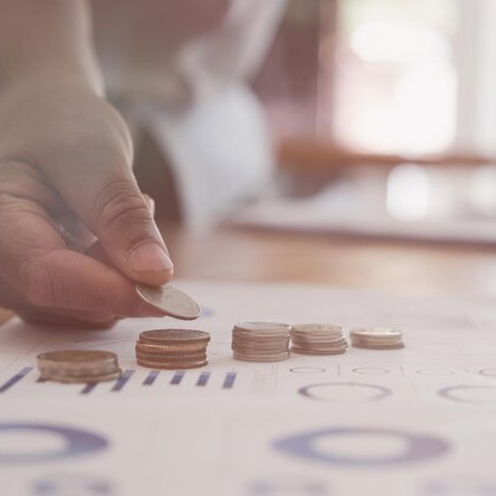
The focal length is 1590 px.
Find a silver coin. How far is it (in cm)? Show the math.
Pixel: (169, 301)
Edges: (136, 287), (200, 313)
Size in pixels = √((200 - 136)² + (313 - 287)²) = 69 px
Real size ≈ 2.1 cm
Depth = focal length · real size / size in pixels = 1590 · 2.1 / 69 = 48.4 cm
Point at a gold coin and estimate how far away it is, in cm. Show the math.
Pixel: (76, 358)
Edges: (36, 359), (118, 358)
Size in pixels = √((118 - 36)² + (359 - 358)²) = 82 px
Real size ≈ 2.3 cm
Depth = focal length · real size / size in pixels = 1590 · 2.3 / 82 = 44.6 cm
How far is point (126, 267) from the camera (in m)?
0.492
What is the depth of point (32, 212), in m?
0.515
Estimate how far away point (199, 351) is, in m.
0.477
